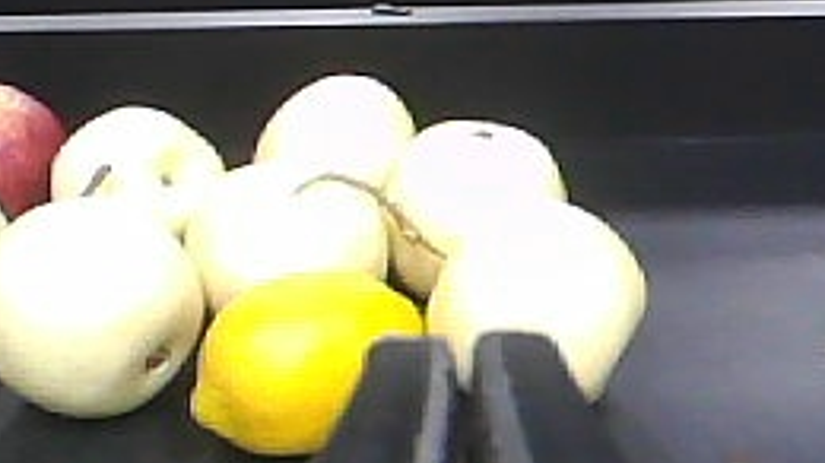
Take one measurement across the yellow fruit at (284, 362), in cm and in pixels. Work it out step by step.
Actual size ≈ 7.9 cm
Edges: (221, 437), (361, 273)
Size in pixels = √((361 - 221)² + (437 - 273)²) = 216 px
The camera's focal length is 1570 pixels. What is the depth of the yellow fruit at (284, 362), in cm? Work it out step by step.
Distance from the camera = focal length · actual size / size in pixels = 1570 · 7.9 / 216 = 57.4 cm
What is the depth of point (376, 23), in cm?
81.9
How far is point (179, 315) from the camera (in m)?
0.606
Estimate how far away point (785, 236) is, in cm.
74.4
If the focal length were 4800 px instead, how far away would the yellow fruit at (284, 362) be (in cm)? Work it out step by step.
Distance from the camera = focal length · actual size / size in pixels = 4800 · 7.9 / 216 = 175.6 cm
